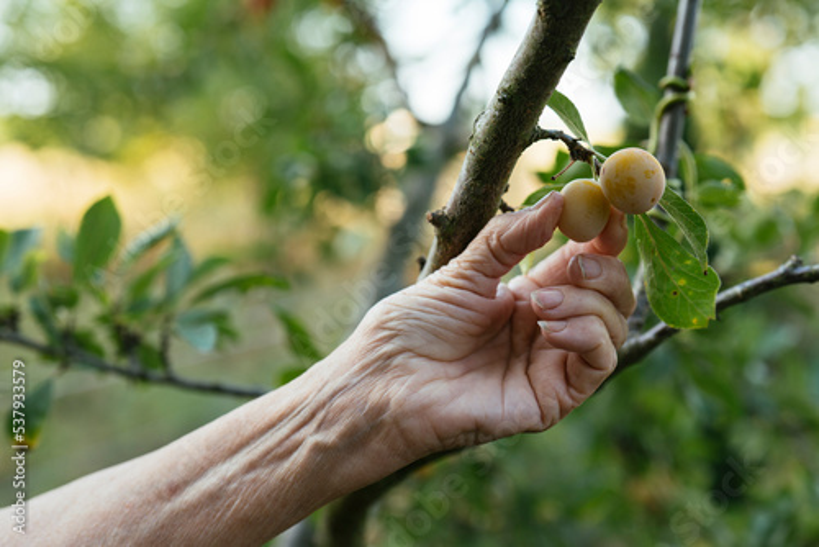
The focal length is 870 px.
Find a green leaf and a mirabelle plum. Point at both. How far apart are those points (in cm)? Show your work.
Green leaf: pixel (675, 279), depth ≈ 41.9 cm
Mirabelle plum: pixel (633, 180), depth ≈ 38.6 cm
Offset in the image plane ≈ 5.3 cm
Depth offset = 41.9 − 38.6 = 3.3 cm
Straight-line distance = √(offset in the image plane² + depth offset²) = √(5.3² + 3.3²) = 6.2 cm
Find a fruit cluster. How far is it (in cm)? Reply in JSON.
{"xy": [615, 190], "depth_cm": 39.2}
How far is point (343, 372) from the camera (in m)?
0.452
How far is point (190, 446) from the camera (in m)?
0.478
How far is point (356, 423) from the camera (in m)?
0.436
